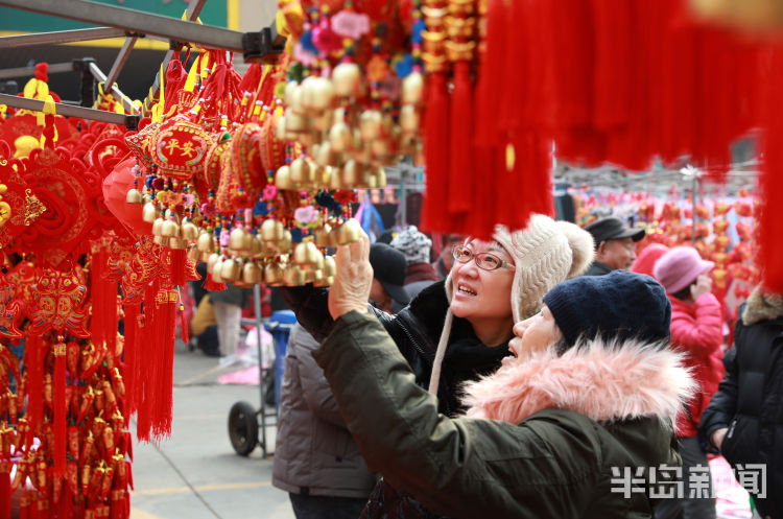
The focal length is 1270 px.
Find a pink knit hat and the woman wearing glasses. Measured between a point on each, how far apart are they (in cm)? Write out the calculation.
Pink knit hat: pixel (680, 268), depth ≈ 426.6 cm
Woman wearing glasses: pixel (466, 312), depth ≈ 251.3 cm
Offset across the image ≈ 82.6 cm
Depth offset = 426.6 - 251.3 = 175.3 cm
Total distance = √(offset across the image² + depth offset²) = √(82.6² + 175.3²) = 193.8 cm
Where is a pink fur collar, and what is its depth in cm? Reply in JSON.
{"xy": [585, 384], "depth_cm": 209.5}
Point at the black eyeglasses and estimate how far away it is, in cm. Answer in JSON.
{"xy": [479, 258], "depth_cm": 253.4}
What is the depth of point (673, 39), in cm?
149.5
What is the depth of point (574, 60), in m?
1.527
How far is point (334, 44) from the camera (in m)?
1.680
